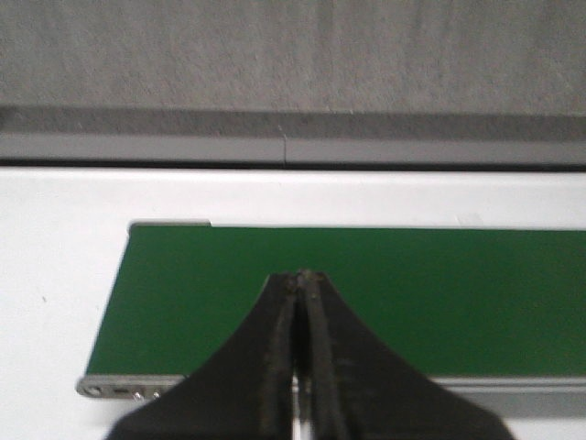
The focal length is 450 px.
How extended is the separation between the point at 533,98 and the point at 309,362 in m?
0.593

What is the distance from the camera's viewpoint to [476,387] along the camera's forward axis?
0.345m

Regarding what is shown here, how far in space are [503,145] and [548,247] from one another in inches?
7.72

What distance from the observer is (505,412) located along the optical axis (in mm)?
393

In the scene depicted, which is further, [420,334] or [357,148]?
[357,148]

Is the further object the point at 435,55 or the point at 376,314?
the point at 435,55

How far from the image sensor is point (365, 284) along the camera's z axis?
1.306 feet

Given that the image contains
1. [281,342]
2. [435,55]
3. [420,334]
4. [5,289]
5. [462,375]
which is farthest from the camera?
[435,55]

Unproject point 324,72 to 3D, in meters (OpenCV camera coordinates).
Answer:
(0.042, -0.176, 0.618)

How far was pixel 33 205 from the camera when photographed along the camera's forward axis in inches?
21.67

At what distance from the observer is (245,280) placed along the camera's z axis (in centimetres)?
39.8

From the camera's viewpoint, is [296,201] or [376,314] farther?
[296,201]

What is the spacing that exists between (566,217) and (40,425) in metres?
0.596

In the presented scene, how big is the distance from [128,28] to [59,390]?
1.544 ft

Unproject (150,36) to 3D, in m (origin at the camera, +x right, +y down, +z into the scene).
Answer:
(-0.201, -0.231, 0.637)

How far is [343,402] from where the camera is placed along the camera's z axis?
2.28 inches

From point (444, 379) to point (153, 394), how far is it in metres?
0.216

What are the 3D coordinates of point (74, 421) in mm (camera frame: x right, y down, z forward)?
(-180, 180, 374)

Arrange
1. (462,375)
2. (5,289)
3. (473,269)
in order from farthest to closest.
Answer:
(5,289) → (473,269) → (462,375)

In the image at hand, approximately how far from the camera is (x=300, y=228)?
445 millimetres

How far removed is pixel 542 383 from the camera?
1.126 ft

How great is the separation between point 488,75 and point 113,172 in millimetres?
522

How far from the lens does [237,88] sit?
57.7cm
